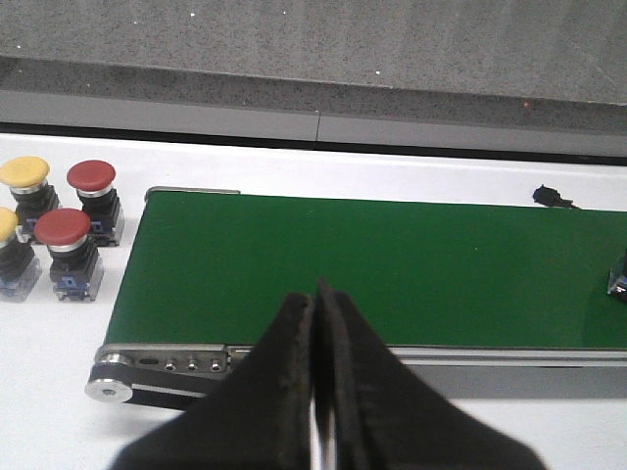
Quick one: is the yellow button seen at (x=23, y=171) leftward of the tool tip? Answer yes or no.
yes
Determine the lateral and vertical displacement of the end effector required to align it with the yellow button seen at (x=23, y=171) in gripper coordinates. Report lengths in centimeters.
left by 23.7 cm, down by 3.6 cm
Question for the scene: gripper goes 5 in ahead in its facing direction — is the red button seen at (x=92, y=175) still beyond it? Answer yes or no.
yes
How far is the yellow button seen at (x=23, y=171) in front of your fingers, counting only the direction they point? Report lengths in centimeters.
29.8 cm
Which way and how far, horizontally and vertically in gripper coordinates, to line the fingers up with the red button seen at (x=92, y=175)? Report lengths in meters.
left by 0.183 m, down by 0.041 m
